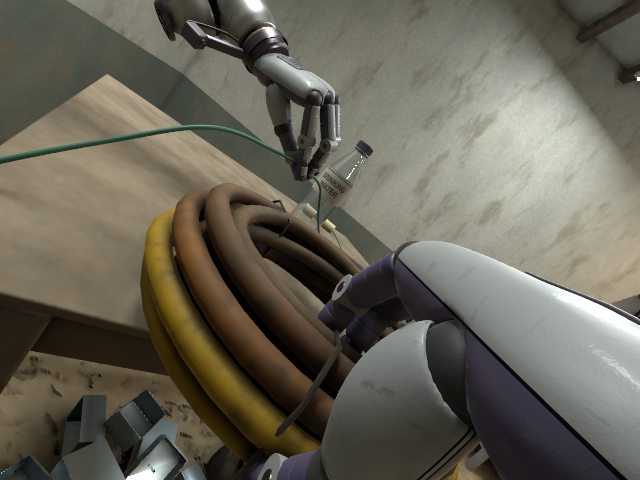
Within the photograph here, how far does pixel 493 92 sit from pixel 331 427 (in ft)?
8.848

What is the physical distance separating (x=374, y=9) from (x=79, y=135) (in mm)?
2424

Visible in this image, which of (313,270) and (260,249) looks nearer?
(260,249)

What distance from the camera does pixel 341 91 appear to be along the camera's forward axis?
7.574 feet

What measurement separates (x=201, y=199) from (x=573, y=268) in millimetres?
2997

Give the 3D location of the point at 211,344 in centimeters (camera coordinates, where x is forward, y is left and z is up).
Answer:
(14.7, 5.0, -4.8)

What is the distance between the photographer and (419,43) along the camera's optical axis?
87.08 inches

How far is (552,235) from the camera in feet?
7.881

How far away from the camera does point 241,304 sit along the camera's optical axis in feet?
0.560

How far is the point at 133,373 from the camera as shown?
3.544ft

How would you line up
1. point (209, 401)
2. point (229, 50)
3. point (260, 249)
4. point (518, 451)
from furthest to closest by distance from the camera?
point (229, 50), point (260, 249), point (209, 401), point (518, 451)

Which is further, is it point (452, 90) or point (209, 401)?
point (452, 90)

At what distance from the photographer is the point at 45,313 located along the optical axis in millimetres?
180

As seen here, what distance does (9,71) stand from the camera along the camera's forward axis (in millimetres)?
1379

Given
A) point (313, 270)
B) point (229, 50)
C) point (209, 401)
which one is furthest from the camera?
point (229, 50)

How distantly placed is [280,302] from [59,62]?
80.65 inches

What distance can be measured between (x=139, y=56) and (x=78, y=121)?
195.6cm

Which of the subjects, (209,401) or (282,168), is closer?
(209,401)

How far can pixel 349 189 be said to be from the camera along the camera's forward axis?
602 millimetres

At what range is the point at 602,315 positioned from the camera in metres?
0.061

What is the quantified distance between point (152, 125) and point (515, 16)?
2.576 meters

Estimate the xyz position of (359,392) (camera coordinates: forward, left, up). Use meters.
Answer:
(0.082, -0.010, -0.039)

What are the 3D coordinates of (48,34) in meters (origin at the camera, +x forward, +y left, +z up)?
(1.406, 1.194, 0.904)
